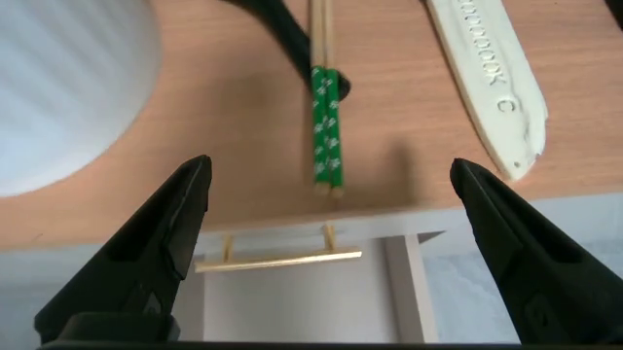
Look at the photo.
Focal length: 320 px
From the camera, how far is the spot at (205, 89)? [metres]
I'd estimate 0.193 m.
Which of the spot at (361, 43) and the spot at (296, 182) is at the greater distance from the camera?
That would be the spot at (361, 43).
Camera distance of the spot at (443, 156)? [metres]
Somewhere near 0.174 m.
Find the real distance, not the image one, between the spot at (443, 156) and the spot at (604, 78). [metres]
Straight line: 0.118 m.
